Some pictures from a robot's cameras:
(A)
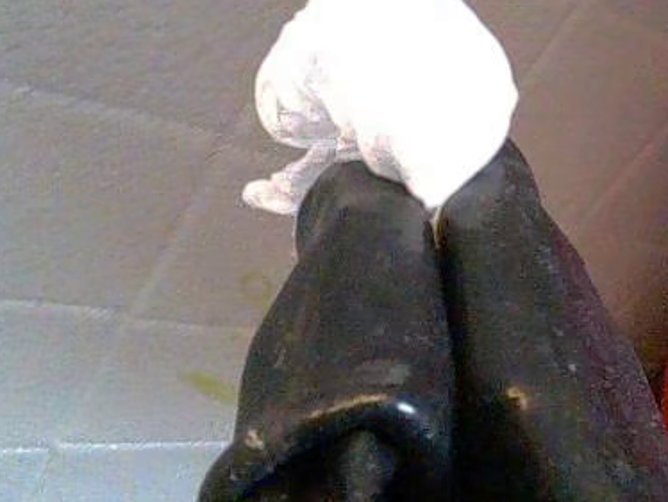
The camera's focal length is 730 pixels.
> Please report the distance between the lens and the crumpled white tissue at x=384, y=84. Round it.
3 inches.
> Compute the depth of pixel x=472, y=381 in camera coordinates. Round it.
2 inches.
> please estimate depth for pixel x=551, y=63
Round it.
11 inches.
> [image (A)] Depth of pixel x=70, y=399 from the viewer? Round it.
14 inches.
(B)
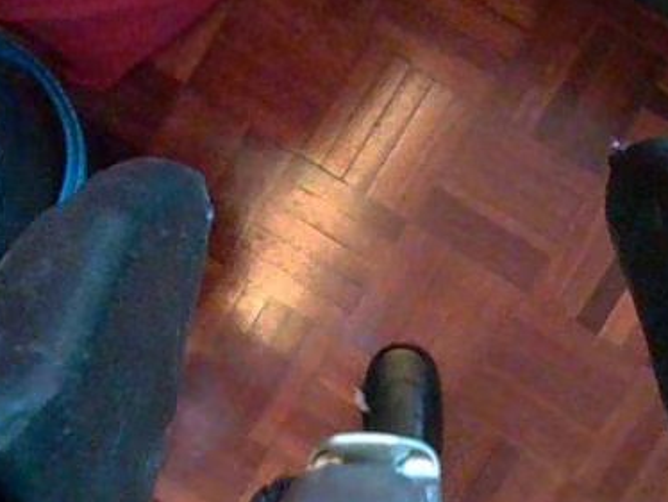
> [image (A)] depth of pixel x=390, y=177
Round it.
3 inches.
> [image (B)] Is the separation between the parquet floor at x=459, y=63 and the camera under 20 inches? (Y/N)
N.
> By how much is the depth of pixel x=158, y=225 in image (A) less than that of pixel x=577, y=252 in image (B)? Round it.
14 inches.
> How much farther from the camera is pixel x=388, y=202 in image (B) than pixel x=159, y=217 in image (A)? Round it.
15 inches.
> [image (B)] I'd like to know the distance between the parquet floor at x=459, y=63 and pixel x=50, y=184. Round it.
14 inches.
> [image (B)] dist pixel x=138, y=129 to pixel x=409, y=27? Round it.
11 inches.
